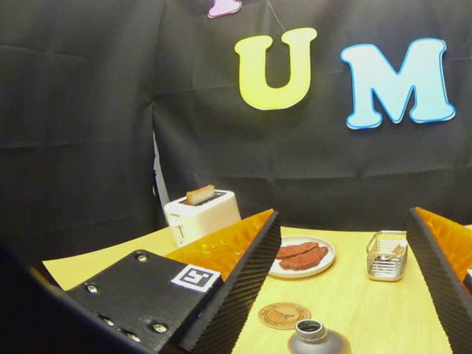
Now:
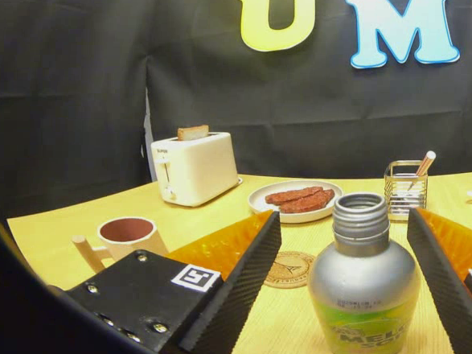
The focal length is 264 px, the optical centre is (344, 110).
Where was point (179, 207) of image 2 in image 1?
hidden
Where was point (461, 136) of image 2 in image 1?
[452, 193]
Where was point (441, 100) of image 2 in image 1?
[435, 158]
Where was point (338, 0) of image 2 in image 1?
[334, 55]
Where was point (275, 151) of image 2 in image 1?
[277, 202]
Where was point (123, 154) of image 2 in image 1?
[135, 196]
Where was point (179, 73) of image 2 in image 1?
[184, 122]
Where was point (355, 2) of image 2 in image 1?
[350, 59]
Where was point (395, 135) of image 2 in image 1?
[388, 192]
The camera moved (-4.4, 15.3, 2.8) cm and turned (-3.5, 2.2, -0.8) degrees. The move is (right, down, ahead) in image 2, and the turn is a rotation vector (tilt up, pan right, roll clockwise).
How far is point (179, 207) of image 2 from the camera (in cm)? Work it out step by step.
In image 1: hidden, so can't triangulate
Estimated depth ≈ 49.3 cm
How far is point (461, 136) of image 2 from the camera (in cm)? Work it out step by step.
In image 1: (452, 193)
Lens distortion: too large to triangulate
Estimated depth ≈ 71.1 cm
